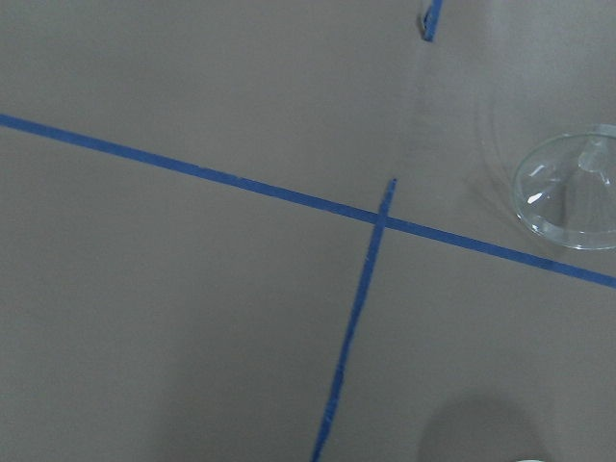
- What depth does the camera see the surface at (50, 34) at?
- The surface at (50, 34) sits about 38.7 cm away.
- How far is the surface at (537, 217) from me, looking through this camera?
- I'd estimate 41.3 cm.
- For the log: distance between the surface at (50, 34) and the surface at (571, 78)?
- That's roughly 47.9 cm.
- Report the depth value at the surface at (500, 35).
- About 42.3 cm.
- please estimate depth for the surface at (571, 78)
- That's 42.7 cm.
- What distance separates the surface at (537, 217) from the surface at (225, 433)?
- roughly 33.8 cm
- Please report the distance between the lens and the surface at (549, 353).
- That's 40.6 cm.
